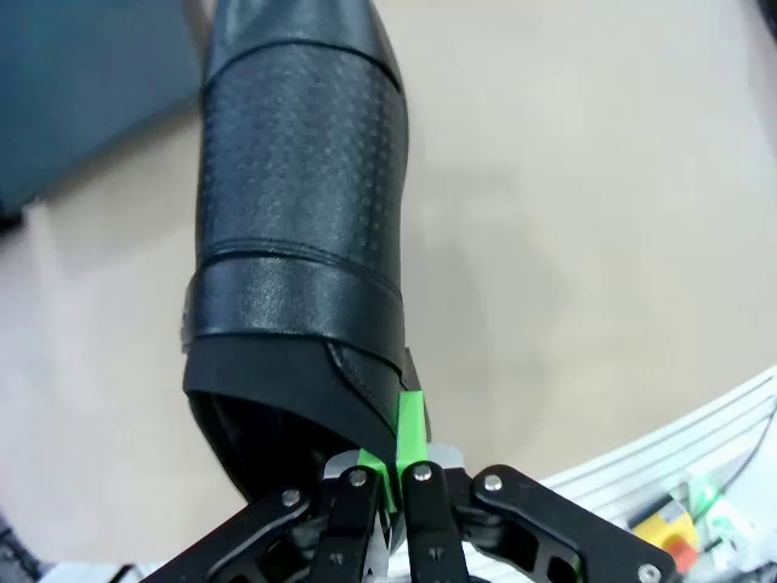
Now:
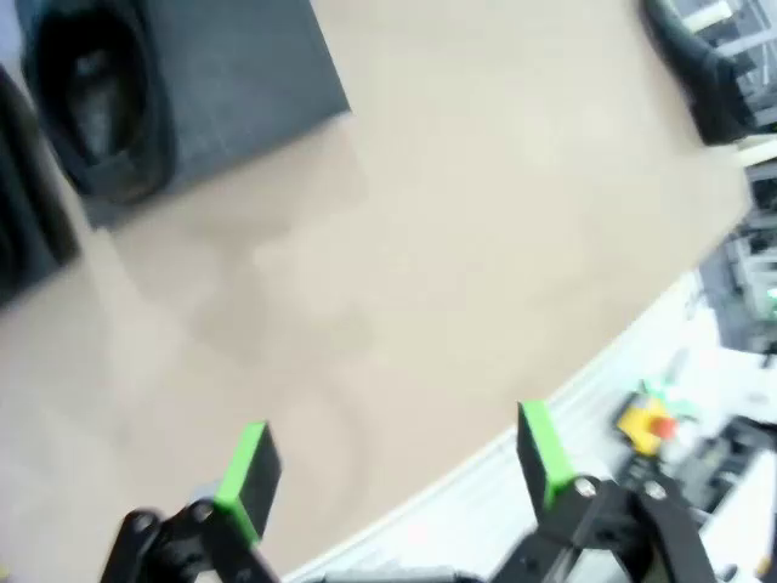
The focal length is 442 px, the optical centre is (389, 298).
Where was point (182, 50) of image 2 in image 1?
[61, 46]
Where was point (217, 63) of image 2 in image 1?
[87, 56]
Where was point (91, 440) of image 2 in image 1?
[23, 385]
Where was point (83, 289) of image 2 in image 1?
[25, 256]
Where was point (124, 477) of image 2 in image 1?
[41, 424]
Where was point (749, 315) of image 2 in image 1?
out of view
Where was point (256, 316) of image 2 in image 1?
[143, 313]
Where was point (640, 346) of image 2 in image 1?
[696, 441]
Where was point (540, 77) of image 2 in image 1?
[570, 48]
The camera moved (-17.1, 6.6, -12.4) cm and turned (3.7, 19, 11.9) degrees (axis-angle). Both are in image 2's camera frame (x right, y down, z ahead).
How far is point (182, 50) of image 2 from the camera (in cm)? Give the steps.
In image 1: (61, 46)
Lens distortion: too large to triangulate
Depth ≈ 25.1 cm
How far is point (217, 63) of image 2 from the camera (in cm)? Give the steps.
In image 1: (87, 56)
Lens distortion: too large to triangulate
Depth ≈ 26.5 cm
